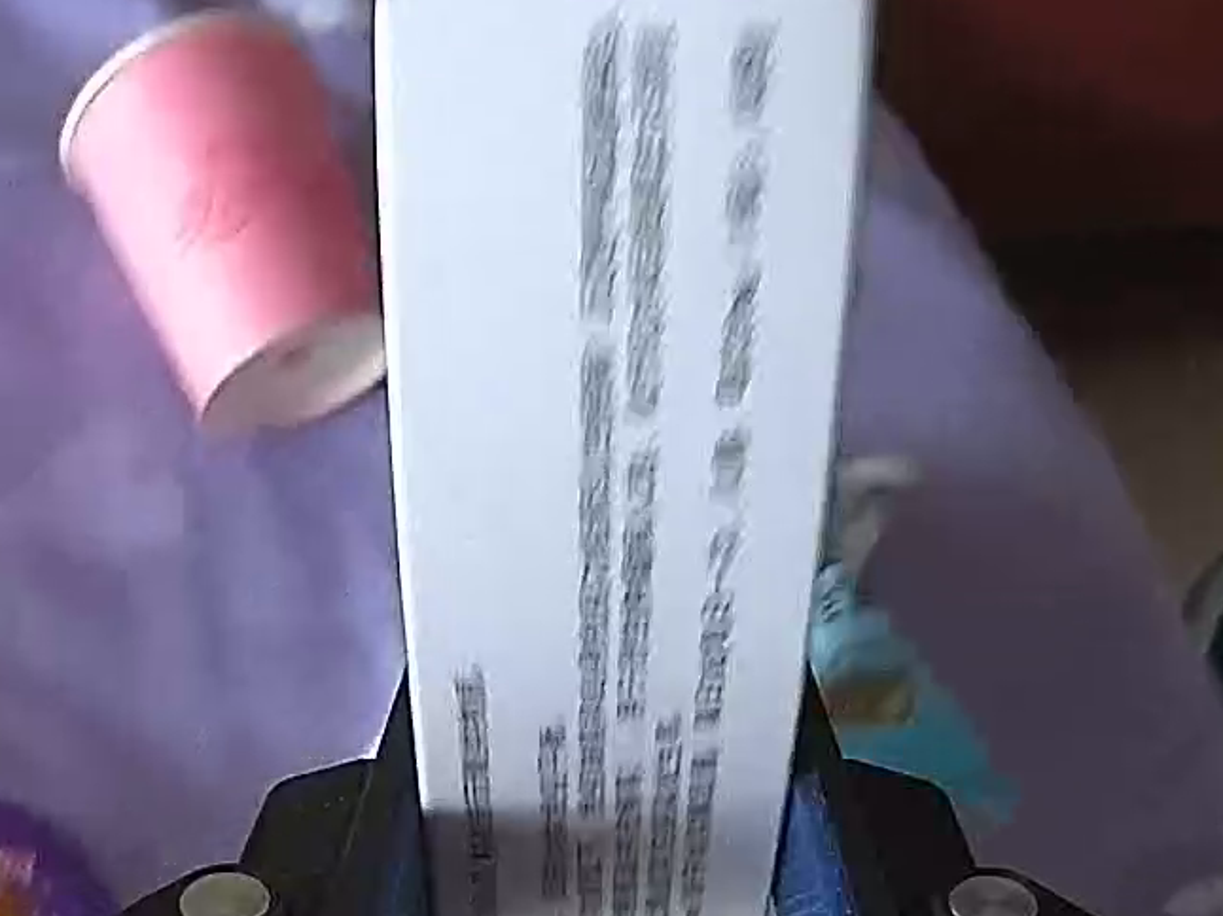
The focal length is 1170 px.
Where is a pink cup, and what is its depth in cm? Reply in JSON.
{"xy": [214, 180], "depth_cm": 25.5}
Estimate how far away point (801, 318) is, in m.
0.079
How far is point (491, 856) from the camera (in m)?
0.095
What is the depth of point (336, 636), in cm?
26.0
